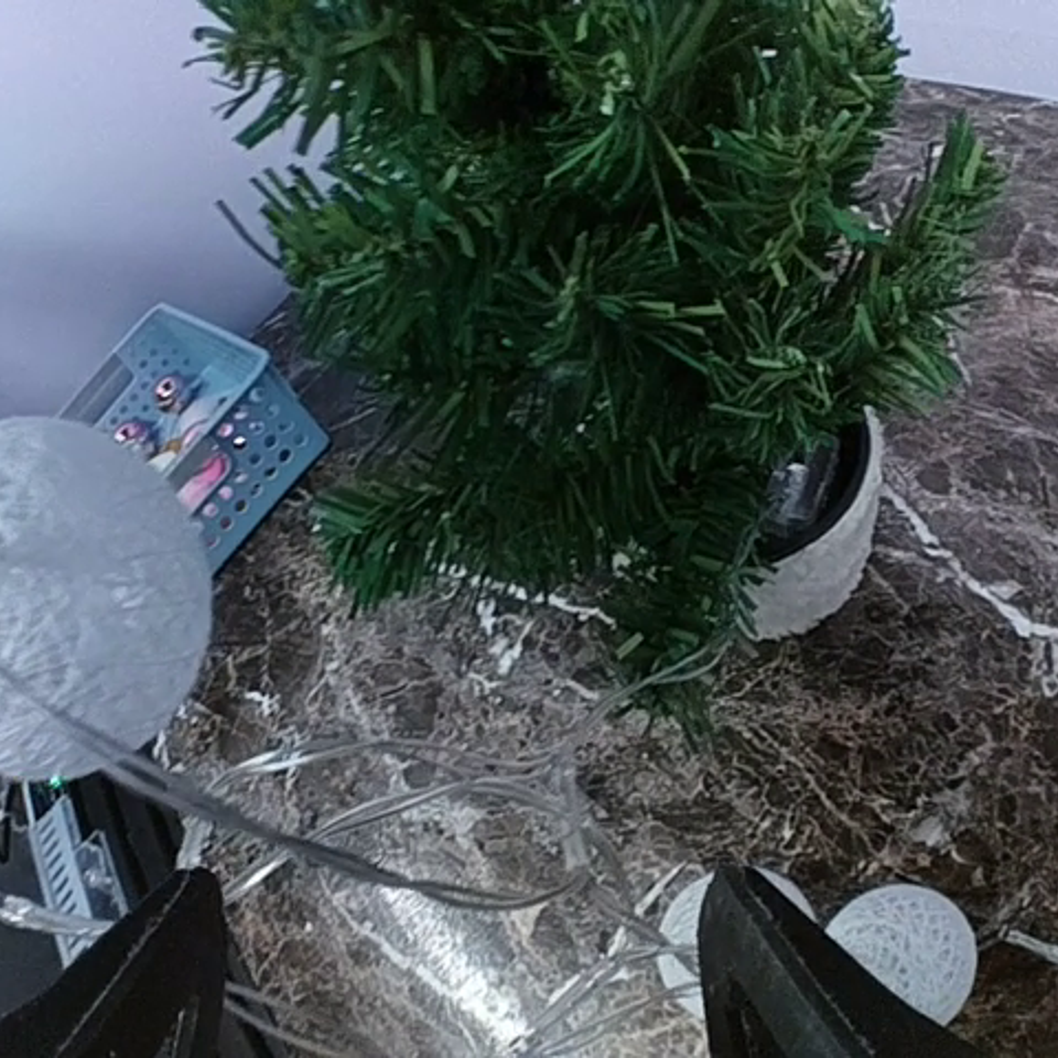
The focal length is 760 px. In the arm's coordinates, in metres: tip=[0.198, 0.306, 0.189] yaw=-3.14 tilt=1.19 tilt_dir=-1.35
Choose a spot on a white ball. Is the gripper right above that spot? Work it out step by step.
White ball: at (80, 611)
Going straight down, the gripper lands at: (714, 980)
Offset right in the image ≈ -0.018 m
Offset up in the image ≈ 0.022 m
Image right, in the arm's axes = (cos(yaw), sin(yaw)) = (cos(-3.14), sin(-3.14)) = (-1.000, -0.002)
Image up, in the arm's axes = (-sin(yaw), cos(yaw)) = (0.002, -1.000)
Move = offset right × image right + offset up × image up = -0.018 × (-1.000, -0.002) + 0.022 × (0.002, -1.000) = (0.018, -0.022) m
New position = tip + move = (0.198, 0.306) + (0.018, -0.022) = (0.216, 0.284) m
Length of the move = √(0.018² + (-0.022)²) = 0.028 m
Lined up (within 0.02 m)? 0.028 ≥ 0.02, so no
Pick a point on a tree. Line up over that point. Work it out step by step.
Tree: at (585, 232)
Going straight down, the gripper lands at: (714, 980)
Offset right in the image ≈ 0.039 m, after correcting for the viewing angle (in raw pixels, the point is left of the landing spot)
Offset up in the image ≈ 0.090 m
Image right, in the arm's axes = (cos(yaw), sin(yaw)) = (cos(-3.14), sin(-3.14)) = (-1.000, -0.002)
Image up, in the arm's axes = (-sin(yaw), cos(yaw)) = (0.002, -1.000)
Move = offset right × image right + offset up × image up = 0.039 × (-1.000, -0.002) + 0.090 × (0.002, -1.000) = (-0.039, -0.090) m
New position = tip + move = (0.198, 0.306) + (-0.039, -0.090) = (0.159, 0.216) m
Length of the move = √((-0.039)² + (-0.090)²) = 0.098 m
Lined up before moving (within 0.02 m)? 0.098 ≥ 0.02, so no
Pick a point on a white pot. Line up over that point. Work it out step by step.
White pot: at (812, 583)
Going straight down, the gripper lands at: (714, 980)
Offset right in the image ≈ 0.061 m
Offset up in the image ≈ 0.118 m
Image right, in the arm's axes = (cos(yaw), sin(yaw)) = (cos(-3.14), sin(-3.14)) = (-1.000, -0.002)
Image up, in the arm's axes = (-sin(yaw), cos(yaw)) = (0.002, -1.000)
Move = offset right × image right + offset up × image up = 0.061 × (-1.000, -0.002) + 0.118 × (0.002, -1.000) = (-0.061, -0.118) m
New position = tip + move = (0.198, 0.306) + (-0.061, -0.118) = (0.137, 0.188) m
Length of the move = √((-0.061)² + (-0.118)²) = 0.133 m
Lined up before moving (within 0.02 m)? 0.133 ≥ 0.02, so no
